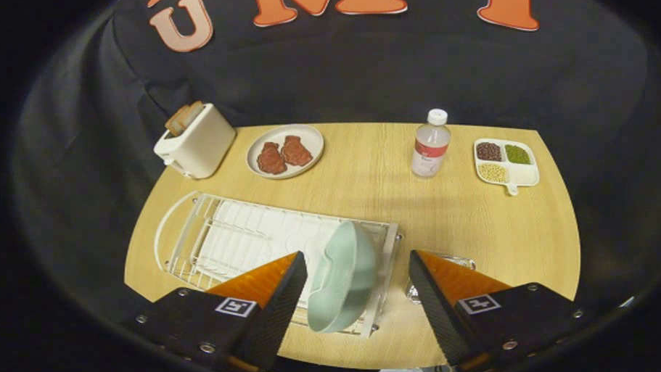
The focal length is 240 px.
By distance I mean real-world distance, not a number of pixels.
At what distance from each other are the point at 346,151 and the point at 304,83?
22.2 cm

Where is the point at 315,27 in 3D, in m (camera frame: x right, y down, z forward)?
(-0.038, -0.368, 0.380)

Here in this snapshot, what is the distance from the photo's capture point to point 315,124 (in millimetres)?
600

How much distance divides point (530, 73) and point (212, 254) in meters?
0.816

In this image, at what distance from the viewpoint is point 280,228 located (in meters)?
0.442

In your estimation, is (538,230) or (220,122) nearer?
(538,230)

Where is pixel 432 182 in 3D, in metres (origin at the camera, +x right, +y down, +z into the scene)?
(0.199, -0.007, 0.438)

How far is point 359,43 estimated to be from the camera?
402 millimetres

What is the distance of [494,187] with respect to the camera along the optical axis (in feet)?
1.296

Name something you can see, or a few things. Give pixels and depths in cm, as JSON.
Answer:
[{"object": "wooden table", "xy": [372, 194], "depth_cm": 45.1}]

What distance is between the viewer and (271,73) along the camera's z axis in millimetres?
517

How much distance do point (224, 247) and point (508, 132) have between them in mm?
722

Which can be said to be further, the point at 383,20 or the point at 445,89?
the point at 445,89

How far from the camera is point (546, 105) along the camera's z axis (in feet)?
1.200

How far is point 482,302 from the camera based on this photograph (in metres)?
0.067

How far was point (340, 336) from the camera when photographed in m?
0.311

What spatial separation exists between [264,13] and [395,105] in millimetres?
397

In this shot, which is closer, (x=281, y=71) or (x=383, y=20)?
(x=383, y=20)
